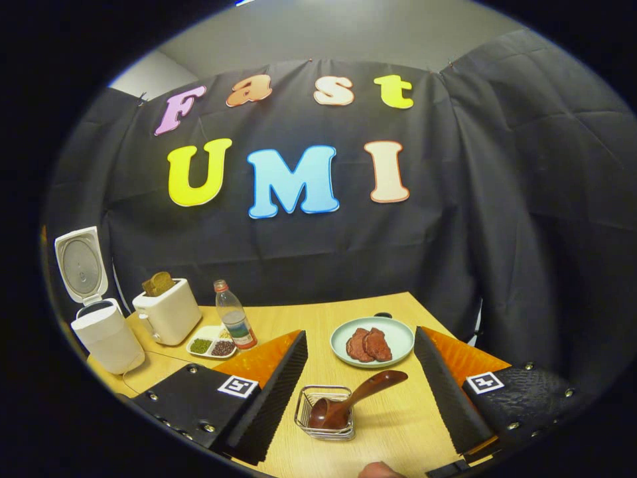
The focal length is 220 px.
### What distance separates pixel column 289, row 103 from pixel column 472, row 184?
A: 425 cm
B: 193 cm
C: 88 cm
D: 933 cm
C

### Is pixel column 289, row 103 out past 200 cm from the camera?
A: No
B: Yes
A

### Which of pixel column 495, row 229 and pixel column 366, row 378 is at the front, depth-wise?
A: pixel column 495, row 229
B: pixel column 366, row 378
B

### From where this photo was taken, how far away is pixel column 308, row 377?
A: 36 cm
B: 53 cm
A

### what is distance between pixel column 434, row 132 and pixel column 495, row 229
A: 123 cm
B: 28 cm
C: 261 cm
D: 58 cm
D

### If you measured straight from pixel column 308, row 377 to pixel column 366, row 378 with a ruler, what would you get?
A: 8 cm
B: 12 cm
B

